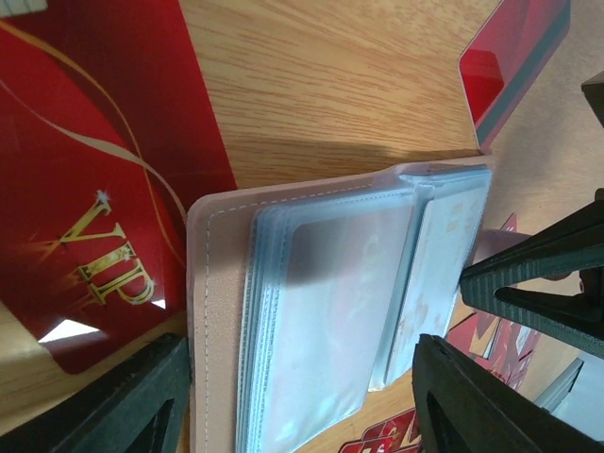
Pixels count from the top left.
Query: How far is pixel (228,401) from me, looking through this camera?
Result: 107 mm.
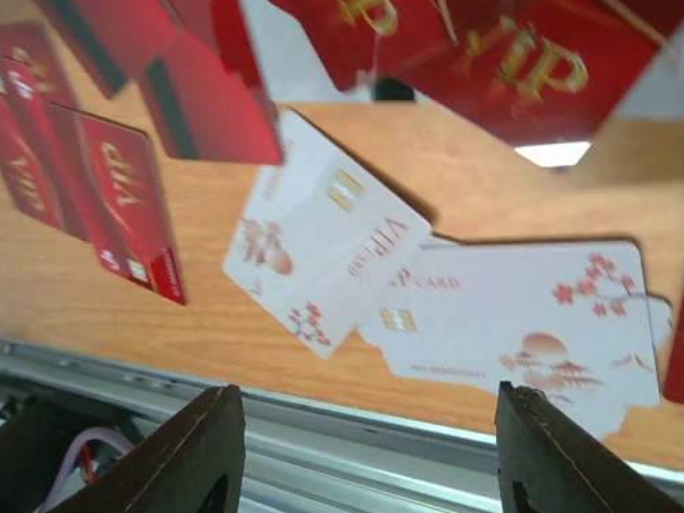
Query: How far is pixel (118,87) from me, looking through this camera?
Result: 178 mm.
